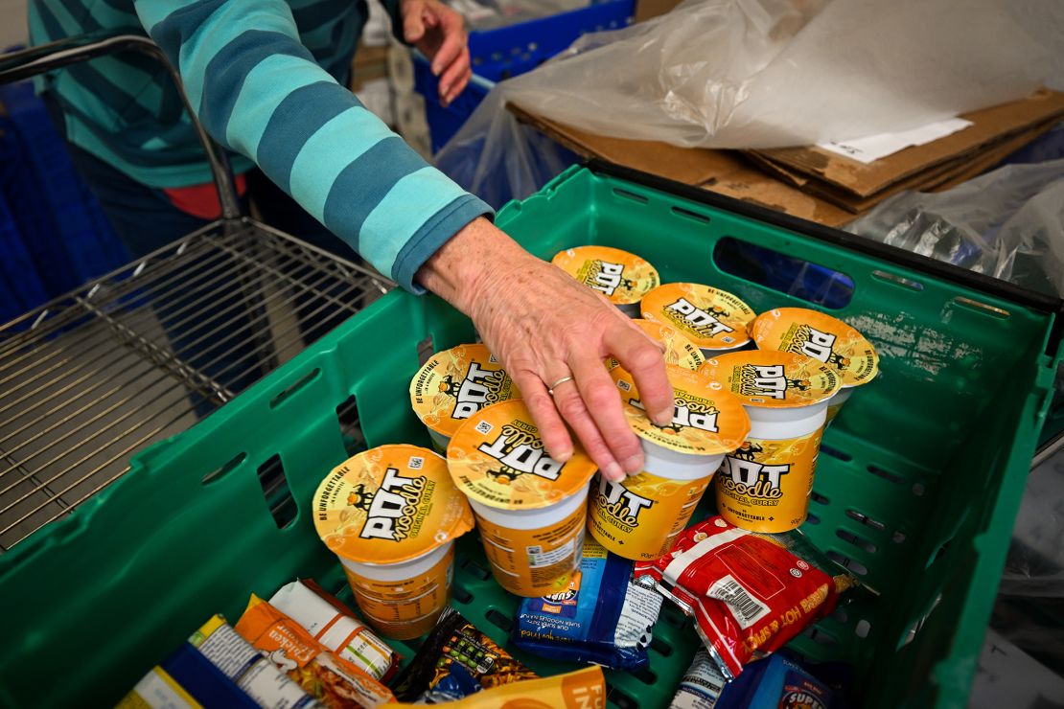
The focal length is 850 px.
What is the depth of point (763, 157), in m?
0.80
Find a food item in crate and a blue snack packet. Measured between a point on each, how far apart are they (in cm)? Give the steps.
Food item in crate: pixel (746, 586), depth ≈ 55.0 cm
Blue snack packet: pixel (591, 615), depth ≈ 55.4 cm
Difference in the image plane ≈ 10.2 cm
Depth difference = 55.4 - 55.0 = 0.4 cm
Total distance = sqrt(difference in the image plane^2 + depth difference^2) = sqrt(10.2^2 + 0.4^2) = 10.2 cm
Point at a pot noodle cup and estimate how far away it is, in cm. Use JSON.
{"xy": [666, 466], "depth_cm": 52.1}
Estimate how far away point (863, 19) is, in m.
0.82
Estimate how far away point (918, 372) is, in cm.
65.5
